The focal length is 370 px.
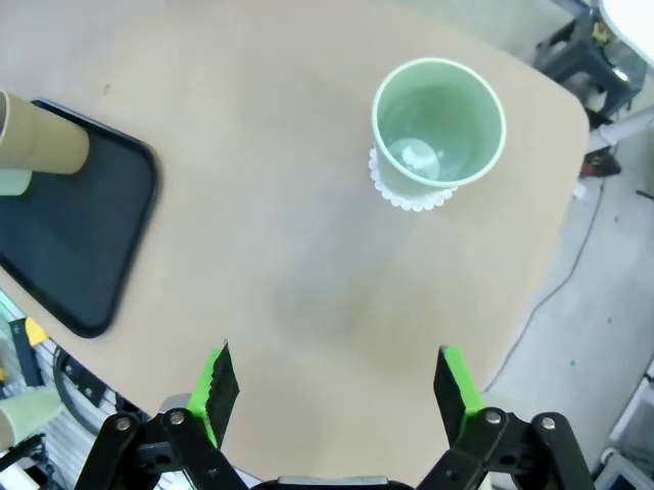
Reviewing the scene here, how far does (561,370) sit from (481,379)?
113.4cm

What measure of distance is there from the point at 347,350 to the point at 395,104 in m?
0.25

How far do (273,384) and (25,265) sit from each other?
410 millimetres

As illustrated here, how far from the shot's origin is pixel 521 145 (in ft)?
1.17

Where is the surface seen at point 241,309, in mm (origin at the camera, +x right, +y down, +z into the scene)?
(-99, 60, 393)

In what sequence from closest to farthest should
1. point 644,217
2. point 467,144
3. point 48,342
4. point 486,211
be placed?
point 467,144
point 486,211
point 48,342
point 644,217

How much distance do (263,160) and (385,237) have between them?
0.15 metres

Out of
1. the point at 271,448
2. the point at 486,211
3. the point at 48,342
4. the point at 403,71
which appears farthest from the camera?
the point at 48,342

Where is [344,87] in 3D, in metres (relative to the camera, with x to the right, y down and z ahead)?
(0.014, -0.181, 0.372)

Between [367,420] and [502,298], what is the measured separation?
199 millimetres

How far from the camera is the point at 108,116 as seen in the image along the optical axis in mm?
398

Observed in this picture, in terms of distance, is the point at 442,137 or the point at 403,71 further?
the point at 442,137

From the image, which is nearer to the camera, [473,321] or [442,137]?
[442,137]

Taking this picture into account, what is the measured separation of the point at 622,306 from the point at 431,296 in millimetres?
1339

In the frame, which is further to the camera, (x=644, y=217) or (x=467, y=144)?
(x=644, y=217)

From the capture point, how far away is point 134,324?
40.6 cm

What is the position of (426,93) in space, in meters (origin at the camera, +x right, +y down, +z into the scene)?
(0.072, -0.123, 0.258)

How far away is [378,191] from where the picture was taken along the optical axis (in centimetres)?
37.5

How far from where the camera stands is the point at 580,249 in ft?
3.85

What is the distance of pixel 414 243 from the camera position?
14.73 inches

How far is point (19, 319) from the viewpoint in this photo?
56.8 centimetres

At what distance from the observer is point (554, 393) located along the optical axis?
1200 millimetres

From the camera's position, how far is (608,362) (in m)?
1.18
